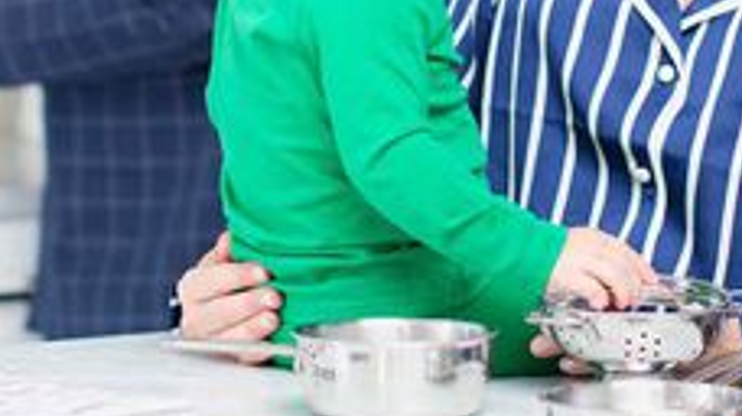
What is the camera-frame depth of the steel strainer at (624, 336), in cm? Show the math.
Opposite edges: (534, 316), (731, 316)
True span across the view: about 10.1 cm
Span in the image = 731 - 534 = 197 px
Focal length: about 5010 px
Depth = focal length * true span / span in the image = 5010 * 10.1 / 197 = 256.9 cm
